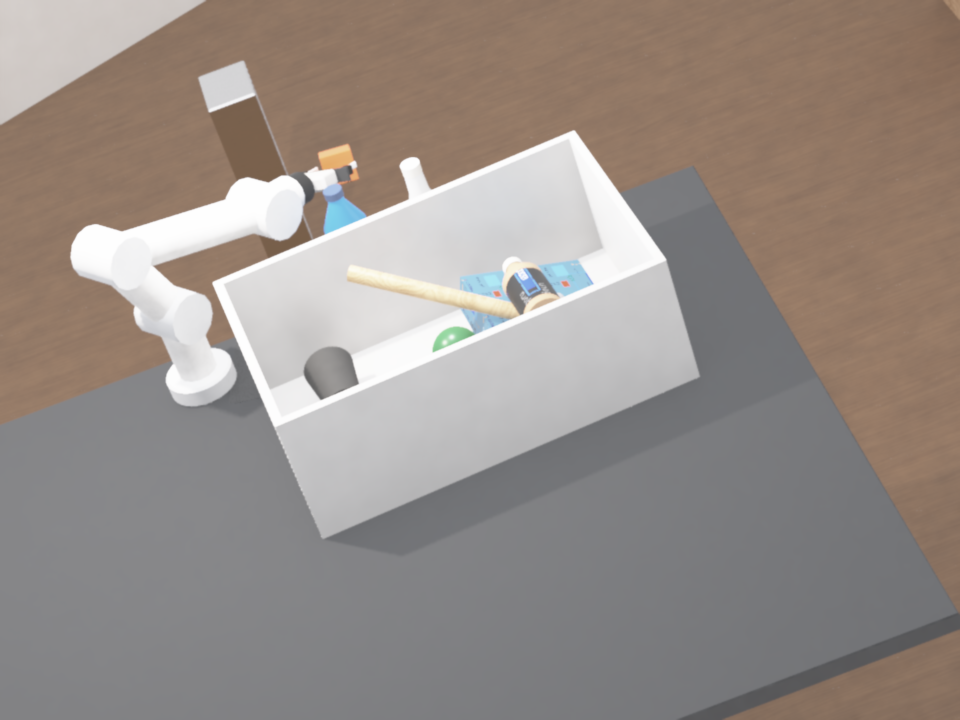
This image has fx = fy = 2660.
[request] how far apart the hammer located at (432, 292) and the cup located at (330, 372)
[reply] Approximately 0.21 m.
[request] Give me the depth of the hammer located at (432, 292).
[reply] Looks like 3.94 m.
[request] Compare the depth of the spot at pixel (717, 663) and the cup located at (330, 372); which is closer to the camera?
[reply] Looks like the spot at pixel (717, 663).
